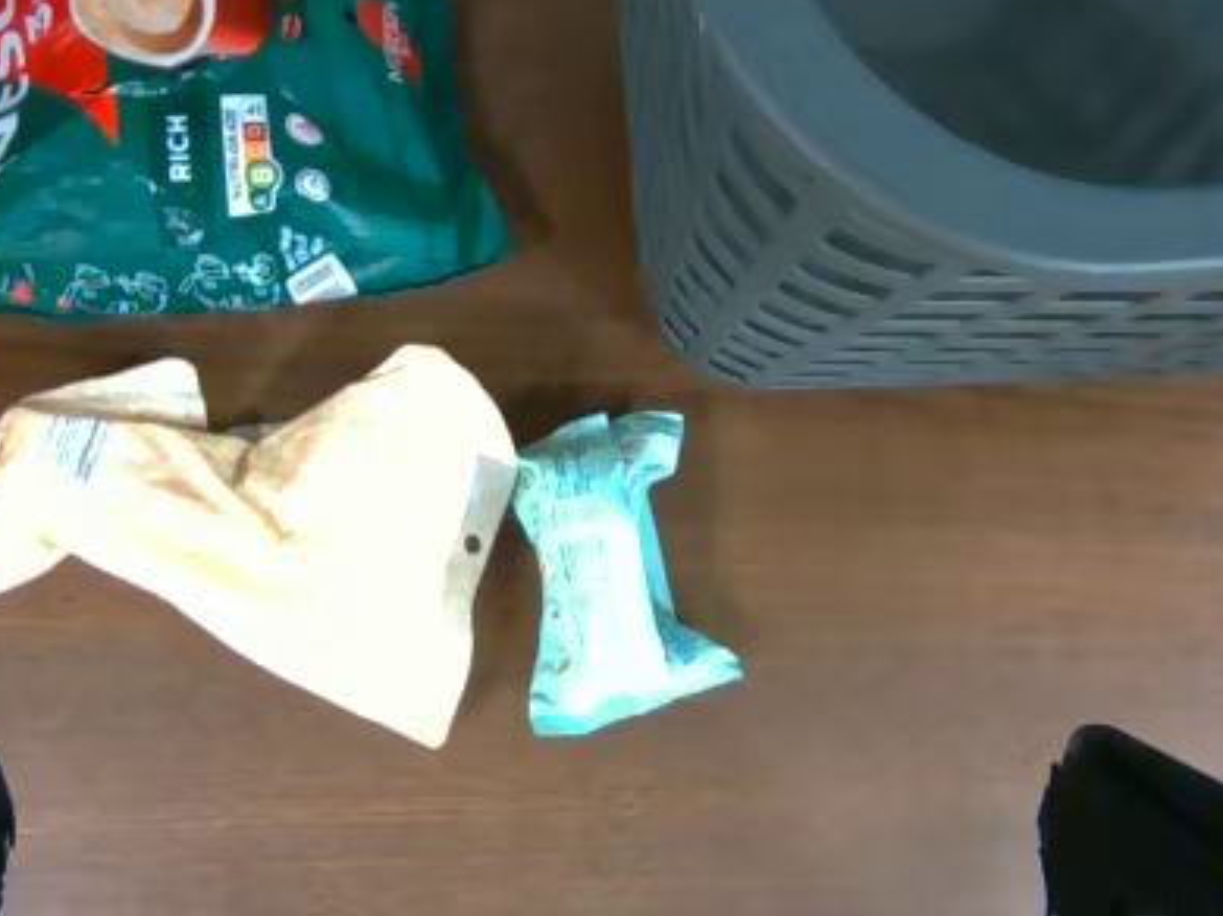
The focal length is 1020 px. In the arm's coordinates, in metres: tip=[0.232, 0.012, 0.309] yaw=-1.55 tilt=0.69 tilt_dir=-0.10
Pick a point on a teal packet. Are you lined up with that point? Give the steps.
Teal packet: at (625, 660)
Where the gripper would land if lowered vertically: (481, 696)
Offset right in the picture ≈ 0.052 m
Offset up in the picture ≈ 0.014 m
Picture right, in the arm's axes = (cos(yaw), sin(yaw)) = (cos(-1.55), sin(-1.55)) = (0.021, -1.000)
Picture up, in the arm's axes = (-sin(yaw), cos(yaw)) = (1.000, 0.021)
Move = offset right × picture right + offset up × picture up = 0.052 × (0.021, -1.000) + 0.014 × (1.000, 0.021) = (0.015, -0.052) m
Goal = tip + move = (0.232, 0.012) + (0.015, -0.052) = (0.247, -0.040) m
Distance to move = √(0.015² + (-0.052)²) = 0.054 m
Lined up (within 0.02 m)? 0.054 ≥ 0.02, so no
